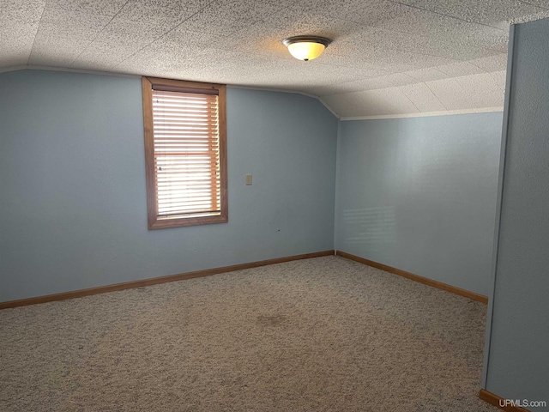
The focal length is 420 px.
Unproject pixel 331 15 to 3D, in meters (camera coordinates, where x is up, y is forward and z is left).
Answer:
(0.93, 2.03, -0.28)

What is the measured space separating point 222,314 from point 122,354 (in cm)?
91

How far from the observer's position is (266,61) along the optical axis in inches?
124

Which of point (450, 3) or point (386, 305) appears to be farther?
point (386, 305)

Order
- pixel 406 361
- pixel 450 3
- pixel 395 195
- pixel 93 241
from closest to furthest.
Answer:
pixel 450 3 < pixel 406 361 < pixel 93 241 < pixel 395 195

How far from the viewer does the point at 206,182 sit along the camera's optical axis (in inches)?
177

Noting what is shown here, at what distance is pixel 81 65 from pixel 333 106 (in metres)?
2.84

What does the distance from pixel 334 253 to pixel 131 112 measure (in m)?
3.05

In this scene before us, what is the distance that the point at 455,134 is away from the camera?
3.97 metres

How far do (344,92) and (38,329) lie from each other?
370 centimetres

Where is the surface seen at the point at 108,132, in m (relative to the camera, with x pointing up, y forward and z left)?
(0.68, 3.88, 1.55)

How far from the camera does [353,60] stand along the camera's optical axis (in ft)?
10.1

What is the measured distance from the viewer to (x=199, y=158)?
4.41 meters

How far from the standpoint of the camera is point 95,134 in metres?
3.83

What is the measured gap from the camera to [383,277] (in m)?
4.56

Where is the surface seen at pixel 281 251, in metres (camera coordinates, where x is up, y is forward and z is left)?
(-0.56, 5.10, -0.09)

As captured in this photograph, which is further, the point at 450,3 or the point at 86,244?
the point at 86,244

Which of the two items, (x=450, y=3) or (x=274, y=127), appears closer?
(x=450, y=3)

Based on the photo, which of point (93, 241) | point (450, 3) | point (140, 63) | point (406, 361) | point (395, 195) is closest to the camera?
point (450, 3)

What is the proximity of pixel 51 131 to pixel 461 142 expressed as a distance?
12.2 feet

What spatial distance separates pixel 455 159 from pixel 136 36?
3026 millimetres

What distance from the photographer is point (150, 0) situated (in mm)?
1849

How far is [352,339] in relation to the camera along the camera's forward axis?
3.09 m
